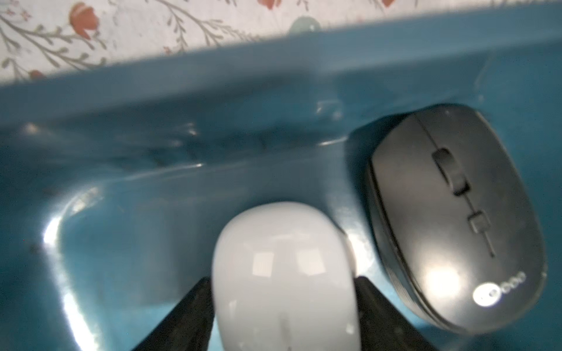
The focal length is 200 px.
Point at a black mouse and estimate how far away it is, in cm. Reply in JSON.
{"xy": [459, 239], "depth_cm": 7.4}
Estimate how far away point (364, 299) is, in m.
0.079
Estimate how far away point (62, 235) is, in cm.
9.2
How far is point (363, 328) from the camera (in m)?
0.081
